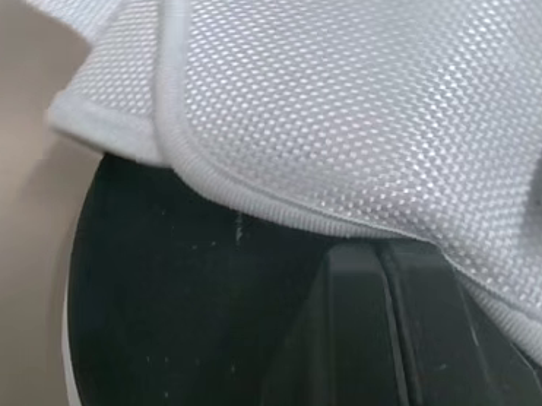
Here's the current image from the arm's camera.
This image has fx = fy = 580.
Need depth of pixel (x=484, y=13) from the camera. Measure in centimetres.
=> 9.7 centimetres
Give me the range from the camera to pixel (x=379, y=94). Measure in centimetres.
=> 9.2 centimetres
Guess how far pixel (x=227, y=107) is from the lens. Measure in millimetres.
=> 96 millimetres
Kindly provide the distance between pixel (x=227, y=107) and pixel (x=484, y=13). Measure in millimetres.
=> 47 millimetres
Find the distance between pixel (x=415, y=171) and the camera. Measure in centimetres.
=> 8.5 centimetres
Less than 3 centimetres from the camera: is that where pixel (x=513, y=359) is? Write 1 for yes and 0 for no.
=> 0
